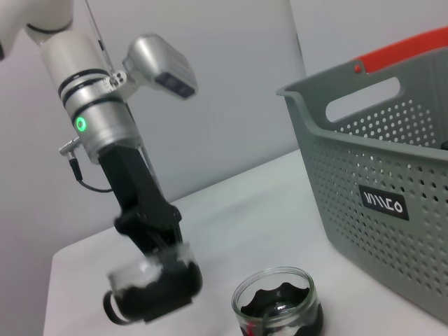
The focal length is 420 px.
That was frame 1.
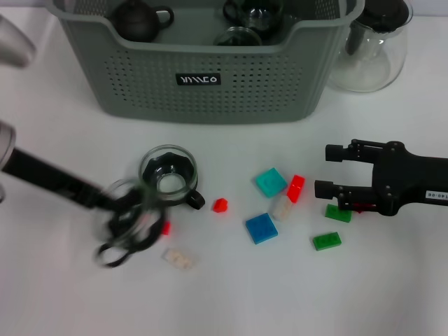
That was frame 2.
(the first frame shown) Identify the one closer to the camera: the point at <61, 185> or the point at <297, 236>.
The point at <297, 236>.

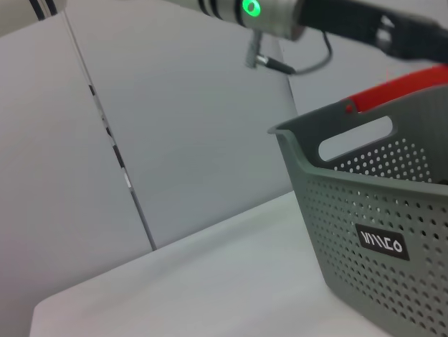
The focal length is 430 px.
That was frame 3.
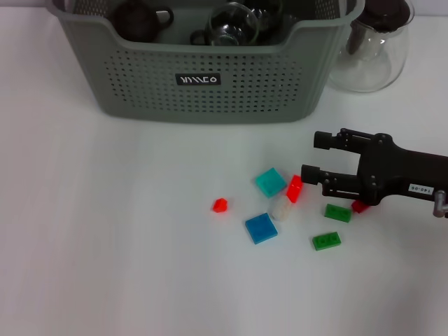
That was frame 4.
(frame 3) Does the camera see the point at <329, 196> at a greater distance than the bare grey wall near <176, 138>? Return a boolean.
false

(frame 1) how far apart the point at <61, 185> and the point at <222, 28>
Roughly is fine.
430 millimeters

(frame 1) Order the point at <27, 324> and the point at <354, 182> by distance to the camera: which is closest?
Looks like the point at <354, 182>.

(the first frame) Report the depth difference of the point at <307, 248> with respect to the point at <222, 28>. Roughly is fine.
-294 millimeters, approximately.

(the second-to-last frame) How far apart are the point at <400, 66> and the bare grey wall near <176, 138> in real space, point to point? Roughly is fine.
Roughly 417 millimeters.

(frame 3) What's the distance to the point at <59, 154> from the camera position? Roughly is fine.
784 millimeters, roughly.

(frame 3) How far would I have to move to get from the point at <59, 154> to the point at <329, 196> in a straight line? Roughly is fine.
I'd say 554 millimeters.

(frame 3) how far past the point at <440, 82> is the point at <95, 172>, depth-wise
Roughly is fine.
Just about 275 millimeters.

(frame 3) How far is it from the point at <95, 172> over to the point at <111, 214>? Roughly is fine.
roughly 86 millimeters

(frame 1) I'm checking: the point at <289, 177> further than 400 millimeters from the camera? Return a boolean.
true

